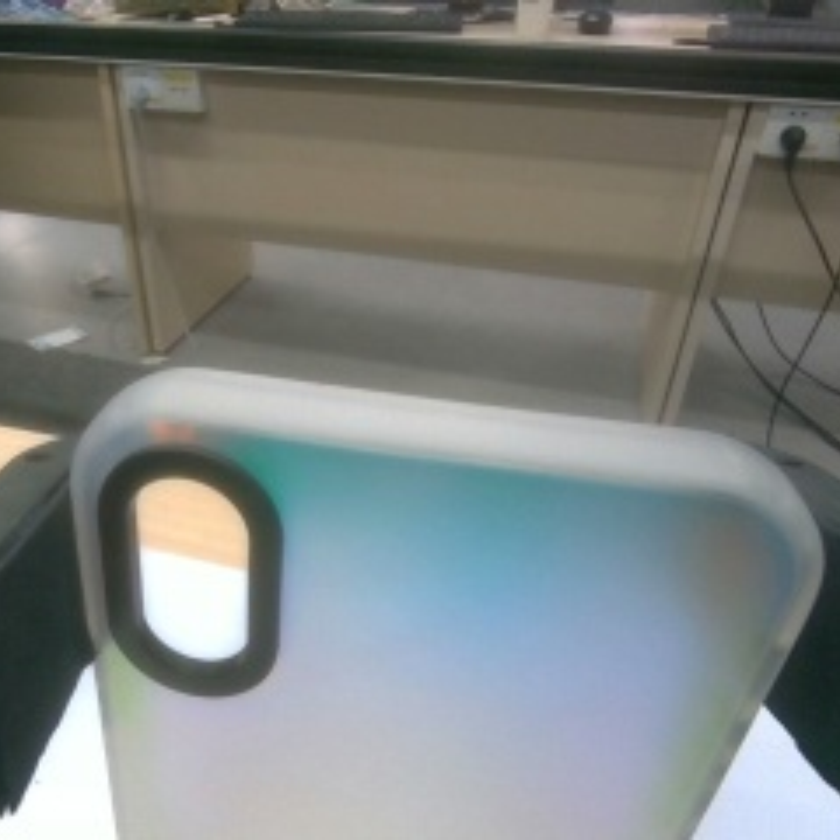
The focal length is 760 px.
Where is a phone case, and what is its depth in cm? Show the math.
Pixel: (533, 575)
Opposite edges: (89, 605), (810, 605)
Apparent size = 810 - 89 = 721 px
Actual size ≈ 7.3 cm
Depth = focal length × actual size / apparent size = 760 × 7.3 / 721 = 7.7 cm
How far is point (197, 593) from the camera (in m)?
0.361
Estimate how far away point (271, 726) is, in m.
0.087
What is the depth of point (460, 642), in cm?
7.9
